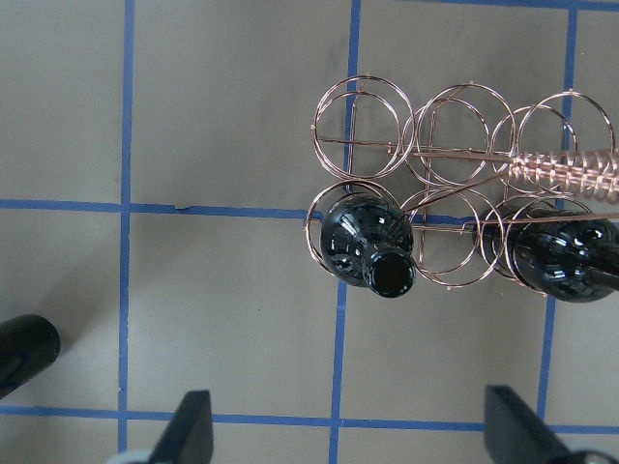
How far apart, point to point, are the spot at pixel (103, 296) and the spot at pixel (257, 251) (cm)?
roughly 18.0 centimetres
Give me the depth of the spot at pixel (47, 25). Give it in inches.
roughly 18.9 inches
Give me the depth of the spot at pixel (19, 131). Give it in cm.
roughly 48.9 centimetres
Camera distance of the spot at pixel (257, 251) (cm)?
roughly 50.2 centimetres
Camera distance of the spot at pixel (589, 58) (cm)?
roughly 48.6 centimetres
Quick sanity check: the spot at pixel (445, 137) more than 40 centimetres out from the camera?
yes
